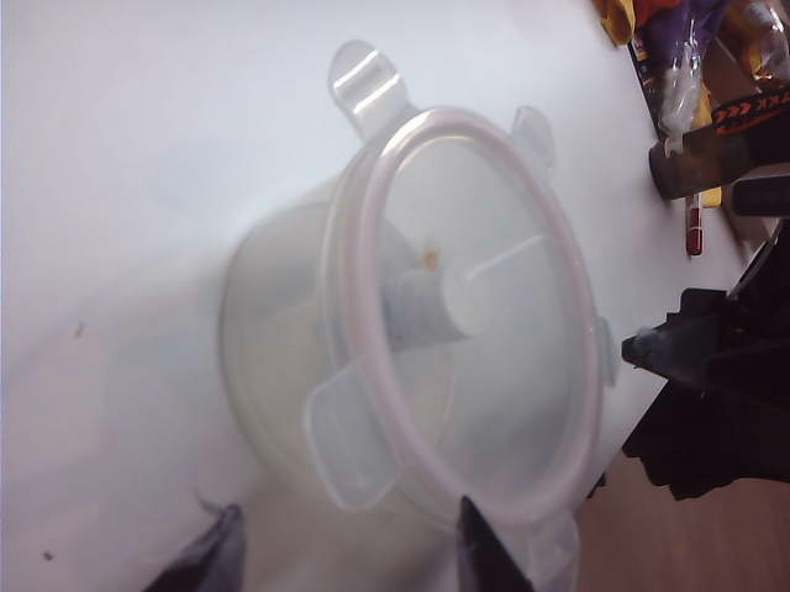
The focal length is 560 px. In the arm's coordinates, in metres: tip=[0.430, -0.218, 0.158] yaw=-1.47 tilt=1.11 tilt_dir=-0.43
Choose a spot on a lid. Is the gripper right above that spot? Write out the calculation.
Lid: pixel (462, 394)
Where the gripper would land: (94, 514)
Offset right in the image ≈ 0.135 m
Offset up in the image ≈ 0.055 m
Image right, in the arm's axes = (cos(yaw), sin(yaw)) = (cos(-1.47), sin(-1.47)) = (0.101, -0.995)
Image up, in the arm's axes = (-sin(yaw), cos(yaw)) = (0.995, 0.101)
Move = offset right × image right + offset up × image up = 0.135 × (0.101, -0.995) + 0.055 × (0.995, 0.101) = (0.068, -0.129) m
Target = tip + move = (0.430, -0.218) + (0.068, -0.129) = (0.498, -0.347) m
Distance to move = √(0.068² + (-0.129)²) = 0.146 m
Lined up (within 0.02 m)? 0.146 ≥ 0.02, so no
